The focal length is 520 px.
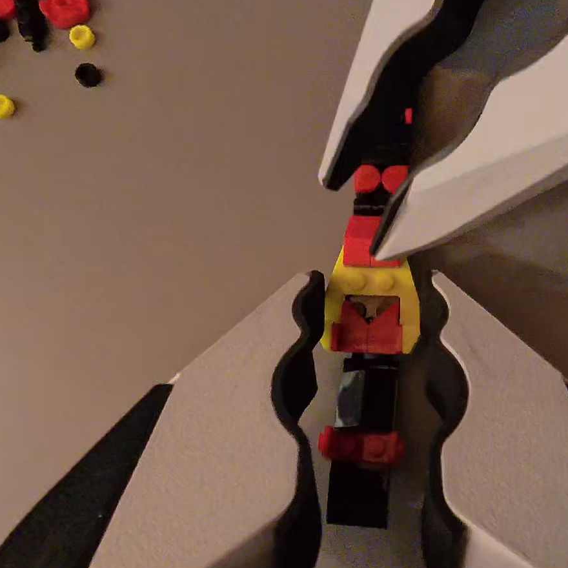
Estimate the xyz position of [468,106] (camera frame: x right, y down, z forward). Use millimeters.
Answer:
(65, -59, 175)

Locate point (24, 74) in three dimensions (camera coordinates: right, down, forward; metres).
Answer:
(-0.086, -0.071, 0.214)

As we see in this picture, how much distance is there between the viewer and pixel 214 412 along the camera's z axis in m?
0.091

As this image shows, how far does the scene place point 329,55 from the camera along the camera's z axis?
19.2 centimetres

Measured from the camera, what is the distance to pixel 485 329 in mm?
105

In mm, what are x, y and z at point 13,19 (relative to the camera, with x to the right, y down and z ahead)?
(-92, -93, 222)

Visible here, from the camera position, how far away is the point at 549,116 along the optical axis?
9.6 cm

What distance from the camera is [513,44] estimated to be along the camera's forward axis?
0.153 meters

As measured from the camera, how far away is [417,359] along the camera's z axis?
151mm

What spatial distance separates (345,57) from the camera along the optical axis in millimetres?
190

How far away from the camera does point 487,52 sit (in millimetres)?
148

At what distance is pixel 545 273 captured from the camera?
15.1 centimetres
